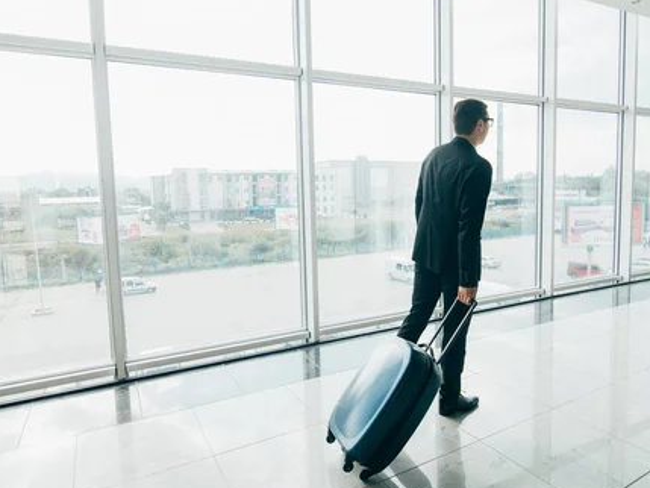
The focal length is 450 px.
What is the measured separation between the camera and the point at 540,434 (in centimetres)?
224

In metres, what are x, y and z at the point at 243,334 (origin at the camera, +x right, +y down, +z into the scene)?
(-0.64, 0.71, 3.68)

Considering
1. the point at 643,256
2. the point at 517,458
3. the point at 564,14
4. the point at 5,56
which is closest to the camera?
the point at 517,458

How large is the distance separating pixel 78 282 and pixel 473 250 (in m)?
2.58

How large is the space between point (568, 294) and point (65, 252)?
4.96 meters

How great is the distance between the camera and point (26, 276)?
308 centimetres

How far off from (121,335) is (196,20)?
227 centimetres

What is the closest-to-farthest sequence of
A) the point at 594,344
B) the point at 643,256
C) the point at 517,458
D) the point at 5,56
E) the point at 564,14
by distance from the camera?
the point at 517,458, the point at 5,56, the point at 594,344, the point at 564,14, the point at 643,256

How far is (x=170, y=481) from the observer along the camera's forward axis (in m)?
2.03

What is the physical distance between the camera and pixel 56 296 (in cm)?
315

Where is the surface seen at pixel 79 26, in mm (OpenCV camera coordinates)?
(-1555, -1388, 2960)

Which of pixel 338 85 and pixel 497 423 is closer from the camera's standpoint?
pixel 497 423

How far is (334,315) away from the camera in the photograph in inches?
157

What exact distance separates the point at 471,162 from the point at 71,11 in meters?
2.67

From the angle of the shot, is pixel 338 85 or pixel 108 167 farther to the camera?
pixel 338 85

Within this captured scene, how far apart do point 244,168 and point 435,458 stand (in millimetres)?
2446

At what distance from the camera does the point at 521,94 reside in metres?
4.66

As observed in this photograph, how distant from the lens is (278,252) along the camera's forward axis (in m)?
3.79

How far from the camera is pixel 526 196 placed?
4.99 metres

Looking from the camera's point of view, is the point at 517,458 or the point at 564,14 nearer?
the point at 517,458

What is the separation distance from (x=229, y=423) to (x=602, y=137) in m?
5.37

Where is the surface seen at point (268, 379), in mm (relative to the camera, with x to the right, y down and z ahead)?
(-367, 905, 3100)

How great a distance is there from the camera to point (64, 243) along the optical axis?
3127mm
